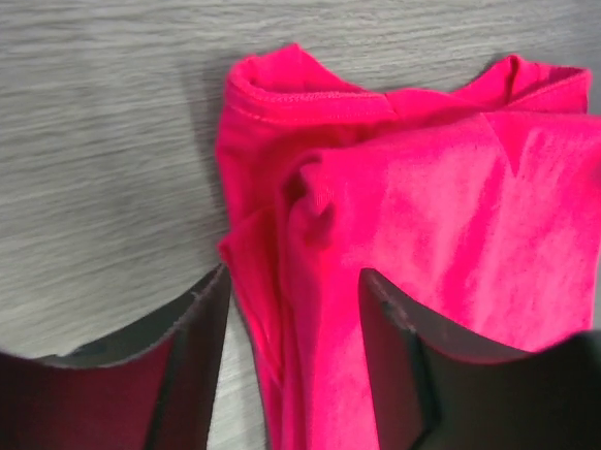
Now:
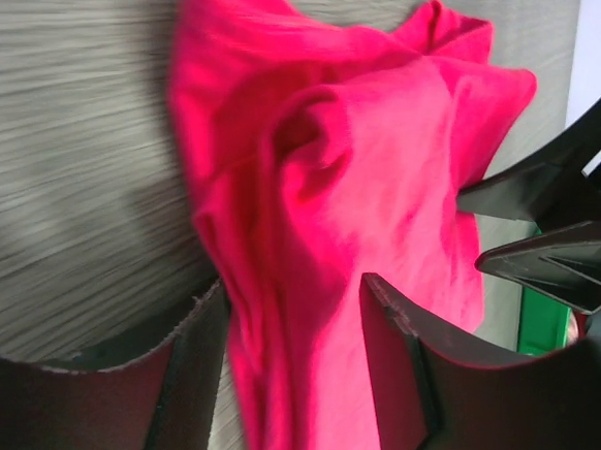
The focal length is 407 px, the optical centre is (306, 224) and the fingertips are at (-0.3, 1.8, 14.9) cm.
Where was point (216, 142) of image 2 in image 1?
[249, 189]
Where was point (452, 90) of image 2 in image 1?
[518, 142]
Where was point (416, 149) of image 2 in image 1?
[456, 202]
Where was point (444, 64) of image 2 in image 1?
[506, 119]
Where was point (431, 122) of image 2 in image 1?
[473, 177]
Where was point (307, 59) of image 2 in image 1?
[333, 123]
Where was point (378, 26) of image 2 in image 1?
[438, 85]
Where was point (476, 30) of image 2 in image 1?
[567, 79]
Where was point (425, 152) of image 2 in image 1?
[473, 205]
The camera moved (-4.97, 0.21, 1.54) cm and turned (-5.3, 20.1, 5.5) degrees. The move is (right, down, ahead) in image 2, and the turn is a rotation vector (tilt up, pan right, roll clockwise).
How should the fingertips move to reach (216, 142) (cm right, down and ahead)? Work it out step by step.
Match in image 1: (249, 189)
Lens distortion: small
Corrected for the turn = (249, 189) rotated by (5.3, -20.1, -5.5) degrees = (81, 157)
Disparity in x = 81 - 216 = -135 px
Pixels from centre = 81 - 306 = -225 px
Depth = (focal length × move right - pixels from centre × move ahead) / disparity = (407 × (-4.97) - (-225) × 1.54) / (-135) = (-2022.79 - (-346.5)) / (-135) = -1676.29 / (-135) = 12.4 cm
Right of the camera = (x - centre x) × depth / focal length = (216 - 306) × 12.4 / 407 = -2.7 cm
Down from the camera = (y - centre y) × depth / focal length = (142 - 224) × 12.4 / 407 = -2.5 cm
Offset = (right, down, depth) - fingertips = (-2.7, -2.5, 12.4) - (-0.3, 1.8, 14.9) = (-2.4, -4.3, -2.5) cm
Would closing now pinch that exact spot? no
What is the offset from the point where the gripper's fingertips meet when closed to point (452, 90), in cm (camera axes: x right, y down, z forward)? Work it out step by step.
Match in image 1: (518, 142)
Lens distortion: small
Corrected for the turn = (518, 142) rotated by (5.3, -20.1, -5.5) degrees = (352, 101)
Disparity in x = 352 - 452 = -100 px
Pixels from centre = 352 - 306 = 46 px
Depth = (focal length × move right - pixels from centre × move ahead) / disparity = (407 × (-4.97) - 46 × 1.54) / (-100) = (-2022.79 - 70.84) / (-100) = -2093.63 / (-100) = 20.9 cm
Right of the camera = (x - centre x) × depth / focal length = (452 - 306) × 20.9 / 407 = 7.5 cm
Down from the camera = (y - centre y) × depth / focal length = (90 - 224) × 20.9 / 407 = -6.9 cm
Offset = (right, down, depth) - fingertips = (7.5, -6.9, 20.9) - (-0.3, 1.8, 14.9) = (7.8, -8.7, 6.0) cm
Would closing now pinch that exact spot? no
